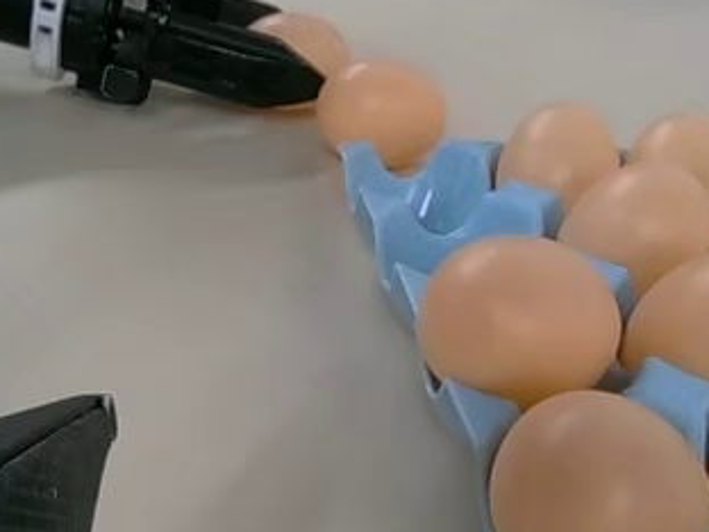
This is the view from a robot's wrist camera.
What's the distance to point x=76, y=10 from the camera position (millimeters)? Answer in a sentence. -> In this image, the depth of point x=76, y=10 is roughly 348 mm.
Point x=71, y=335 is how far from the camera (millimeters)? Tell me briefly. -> The distance from the camera to point x=71, y=335 is 245 mm.
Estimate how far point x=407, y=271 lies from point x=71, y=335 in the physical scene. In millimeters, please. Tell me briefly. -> The straight-line distance between point x=71, y=335 and point x=407, y=271 is 93 mm.
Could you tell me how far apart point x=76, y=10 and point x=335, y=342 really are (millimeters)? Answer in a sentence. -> The real-world distance between point x=76, y=10 and point x=335, y=342 is approximately 179 mm.
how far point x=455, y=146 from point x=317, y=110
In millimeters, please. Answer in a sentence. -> The segment joining point x=455, y=146 and point x=317, y=110 has a length of 75 mm.
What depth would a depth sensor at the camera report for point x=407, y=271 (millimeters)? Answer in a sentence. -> The distance between the camera and point x=407, y=271 comes out to 231 mm.
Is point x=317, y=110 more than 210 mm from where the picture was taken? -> Yes
